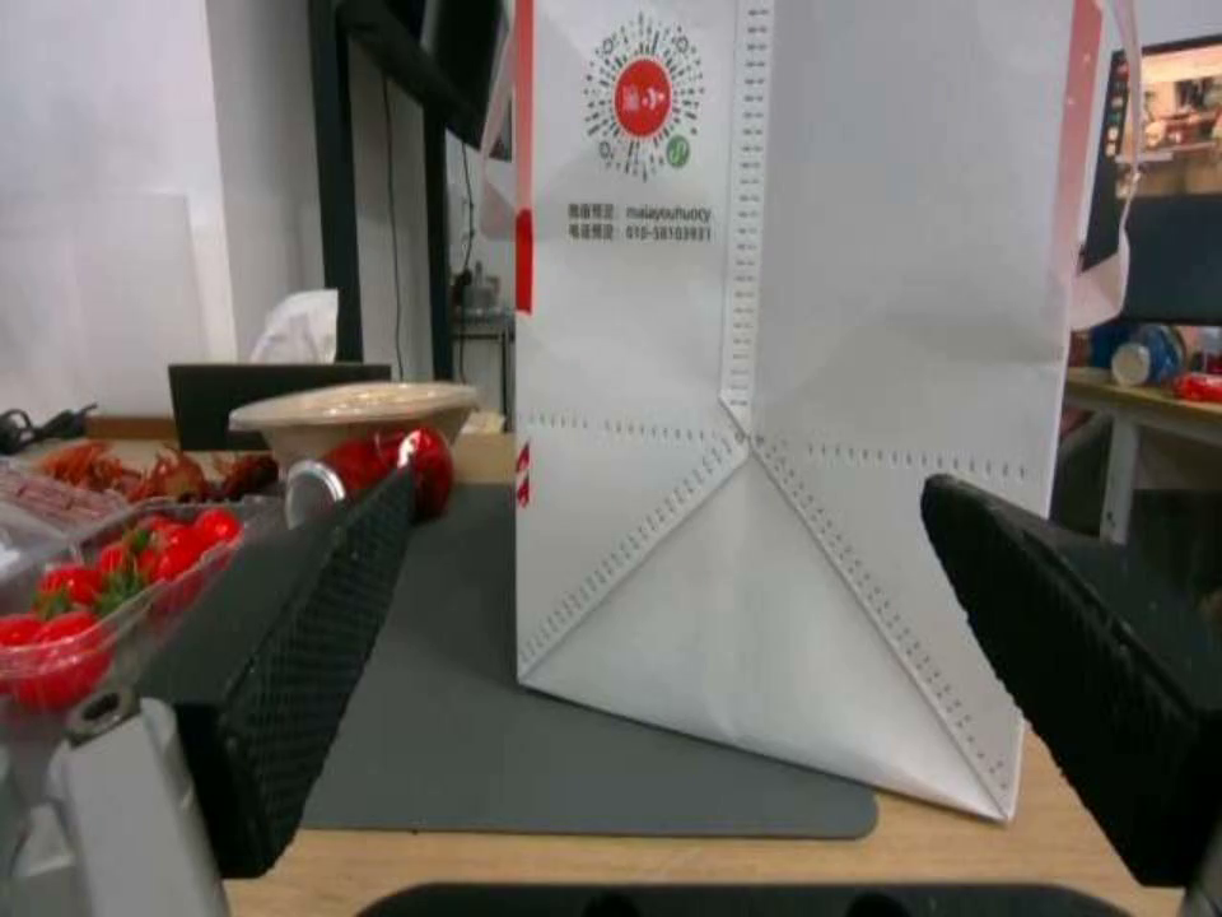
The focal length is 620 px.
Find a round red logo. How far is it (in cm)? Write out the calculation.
Location: (643, 94)
Opposite edges: (614, 98), (671, 98)
Span in pixels = 671 − 614 = 57 px
True span ≈ 2.2 cm
Distance = focal length × true span / span in pixels = 620 × 2.2 / 57 = 23.9 cm
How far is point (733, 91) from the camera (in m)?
0.222
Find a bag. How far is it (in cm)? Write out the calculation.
Location: (791, 381)
Opposite edges: (516, 410), (1059, 410)
Span in pixels = 1059 − 516 = 543 px
True span ≈ 19.5 cm
Distance = focal length × true span / span in pixels = 620 × 19.5 / 543 = 22.3 cm
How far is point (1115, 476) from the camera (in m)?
1.140
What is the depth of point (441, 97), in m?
1.227
